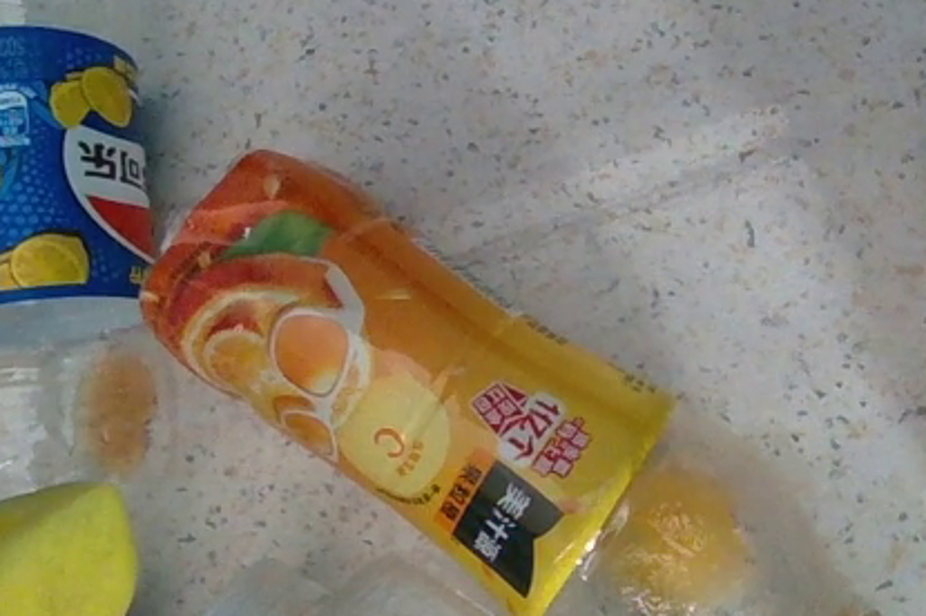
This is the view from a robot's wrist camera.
(1) How far should you strafe to line up with the orange-label bottle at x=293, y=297? Give it in centimetres.
Solution: left: 6
(2) Question for the scene: gripper goes 4 cm ahead in its facing direction — is the orange-label bottle still beyond it?
Solution: yes
